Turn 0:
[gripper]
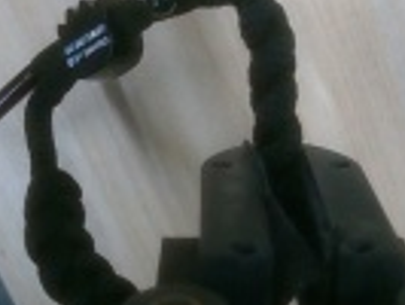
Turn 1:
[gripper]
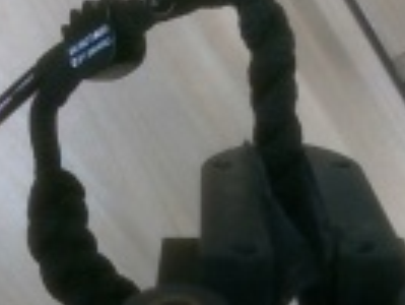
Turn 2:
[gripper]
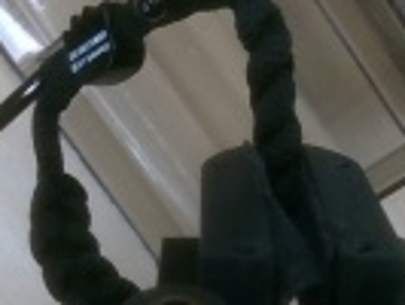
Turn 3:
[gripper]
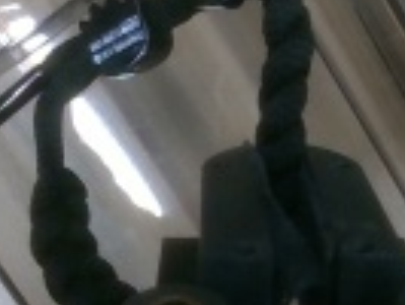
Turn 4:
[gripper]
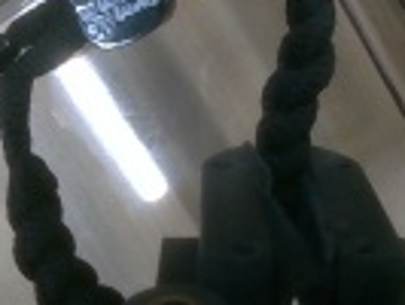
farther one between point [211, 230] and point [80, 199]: point [80, 199]
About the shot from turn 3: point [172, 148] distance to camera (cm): 17
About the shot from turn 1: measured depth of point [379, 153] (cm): 19
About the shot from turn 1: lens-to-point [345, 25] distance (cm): 18
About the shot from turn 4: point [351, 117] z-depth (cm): 14
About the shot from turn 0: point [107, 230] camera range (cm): 17
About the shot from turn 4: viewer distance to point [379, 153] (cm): 14
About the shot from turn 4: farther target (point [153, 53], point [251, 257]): point [153, 53]
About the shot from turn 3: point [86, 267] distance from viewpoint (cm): 10
